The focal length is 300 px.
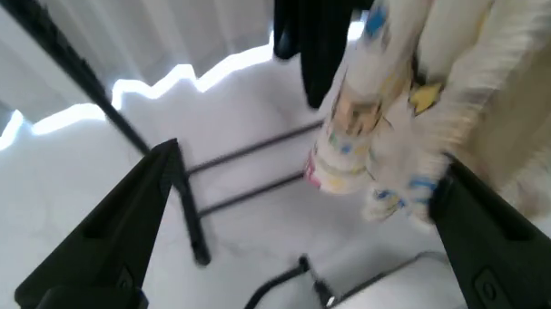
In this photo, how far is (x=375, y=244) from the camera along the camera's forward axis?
0.769 metres

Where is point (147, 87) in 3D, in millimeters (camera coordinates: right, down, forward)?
(-429, -225, 969)

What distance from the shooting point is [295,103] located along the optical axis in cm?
99.2

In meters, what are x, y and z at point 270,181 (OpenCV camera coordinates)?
(-0.015, 0.080, 0.870)

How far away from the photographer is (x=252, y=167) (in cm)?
89.5

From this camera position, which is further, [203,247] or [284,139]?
[284,139]

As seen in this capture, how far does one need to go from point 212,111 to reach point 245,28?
0.938 feet

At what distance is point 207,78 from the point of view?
1023 mm

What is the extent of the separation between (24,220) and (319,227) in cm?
83.4

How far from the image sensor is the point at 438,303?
1.564 feet

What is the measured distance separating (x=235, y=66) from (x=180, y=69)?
19.1 centimetres

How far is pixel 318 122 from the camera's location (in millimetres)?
963

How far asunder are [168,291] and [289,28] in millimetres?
672

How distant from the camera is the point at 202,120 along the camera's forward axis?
963 millimetres

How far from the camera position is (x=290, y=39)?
1.800 ft

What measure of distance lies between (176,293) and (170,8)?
2.484ft

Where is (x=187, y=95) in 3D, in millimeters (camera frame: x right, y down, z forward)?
(-304, -203, 1003)

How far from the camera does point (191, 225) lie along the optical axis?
783 mm

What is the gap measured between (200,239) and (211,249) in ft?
0.145

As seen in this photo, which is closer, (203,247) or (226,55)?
(203,247)

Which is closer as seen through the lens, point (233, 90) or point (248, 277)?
point (248, 277)
